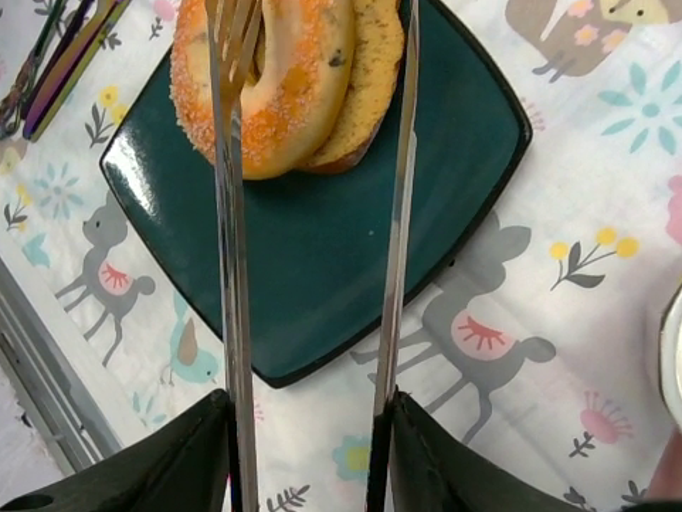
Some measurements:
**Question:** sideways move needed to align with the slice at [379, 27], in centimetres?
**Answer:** 2.4 to the right

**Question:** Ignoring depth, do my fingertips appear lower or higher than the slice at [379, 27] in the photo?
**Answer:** lower

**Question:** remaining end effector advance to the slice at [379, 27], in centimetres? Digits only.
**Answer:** 16.4

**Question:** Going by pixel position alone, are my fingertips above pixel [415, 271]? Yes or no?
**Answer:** no

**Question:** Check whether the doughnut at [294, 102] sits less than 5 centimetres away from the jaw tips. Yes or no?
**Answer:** no

